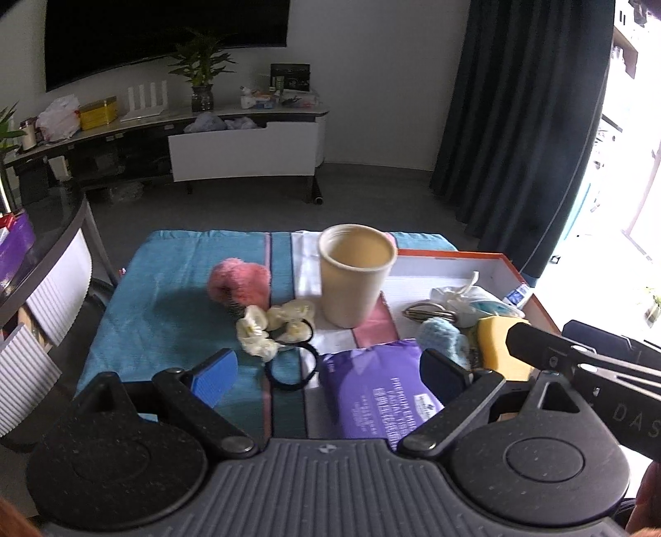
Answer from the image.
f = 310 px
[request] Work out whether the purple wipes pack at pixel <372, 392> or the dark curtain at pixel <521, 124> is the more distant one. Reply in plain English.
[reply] The dark curtain, I'd say.
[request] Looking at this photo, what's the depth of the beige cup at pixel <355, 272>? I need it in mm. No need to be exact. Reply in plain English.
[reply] Close to 308 millimetres.
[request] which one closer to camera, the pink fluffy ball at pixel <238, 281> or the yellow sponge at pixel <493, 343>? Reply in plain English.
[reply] It looks like the yellow sponge is nearer.
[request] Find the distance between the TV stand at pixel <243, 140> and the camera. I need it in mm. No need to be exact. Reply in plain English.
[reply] About 1071 millimetres.
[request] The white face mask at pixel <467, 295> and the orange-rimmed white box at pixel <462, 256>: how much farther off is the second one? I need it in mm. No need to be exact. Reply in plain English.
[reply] Roughly 101 millimetres.
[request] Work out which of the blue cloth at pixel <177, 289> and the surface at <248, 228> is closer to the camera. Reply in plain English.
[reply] The blue cloth at pixel <177, 289>, it seems.
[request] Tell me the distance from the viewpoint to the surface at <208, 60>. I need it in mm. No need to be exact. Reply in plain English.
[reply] Close to 990 millimetres.
